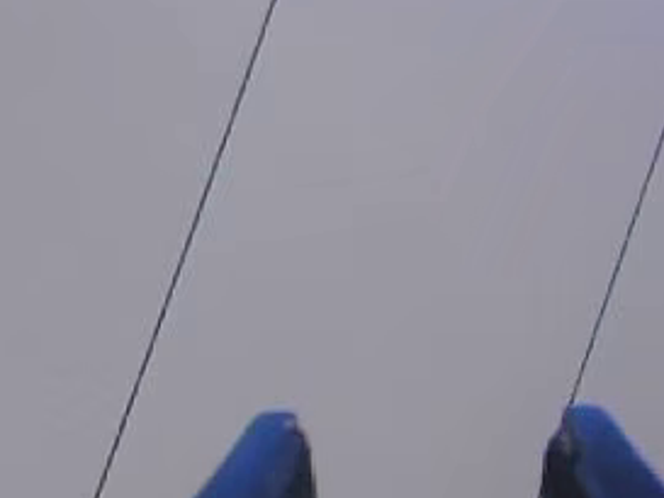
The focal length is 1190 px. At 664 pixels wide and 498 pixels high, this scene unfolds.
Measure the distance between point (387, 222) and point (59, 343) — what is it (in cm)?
32.9

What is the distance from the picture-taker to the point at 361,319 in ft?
3.698

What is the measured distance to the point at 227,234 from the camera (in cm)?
113.3

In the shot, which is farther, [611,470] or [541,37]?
[541,37]

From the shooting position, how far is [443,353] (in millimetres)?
1123

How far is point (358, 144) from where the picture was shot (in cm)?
111.6

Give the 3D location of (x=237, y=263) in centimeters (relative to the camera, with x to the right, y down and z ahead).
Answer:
(-8.8, 1.3, 113.4)

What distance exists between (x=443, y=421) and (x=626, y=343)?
0.612 ft

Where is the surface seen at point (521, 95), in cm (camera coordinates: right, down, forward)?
(17.7, -14.3, 110.0)

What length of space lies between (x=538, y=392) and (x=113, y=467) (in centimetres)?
40.7

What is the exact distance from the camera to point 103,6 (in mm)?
1130

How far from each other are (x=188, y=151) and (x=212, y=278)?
0.121 meters

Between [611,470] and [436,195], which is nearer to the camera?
[611,470]

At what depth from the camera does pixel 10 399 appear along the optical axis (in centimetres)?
116.4

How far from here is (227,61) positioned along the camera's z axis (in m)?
1.122

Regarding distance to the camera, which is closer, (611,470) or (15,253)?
(611,470)

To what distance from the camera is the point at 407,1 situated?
43.44 inches

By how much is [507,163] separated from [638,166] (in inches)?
4.85

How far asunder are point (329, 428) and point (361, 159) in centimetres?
25.6

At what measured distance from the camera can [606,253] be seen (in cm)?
110.4

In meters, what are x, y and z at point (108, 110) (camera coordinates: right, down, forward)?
(-0.208, -0.130, 1.136)
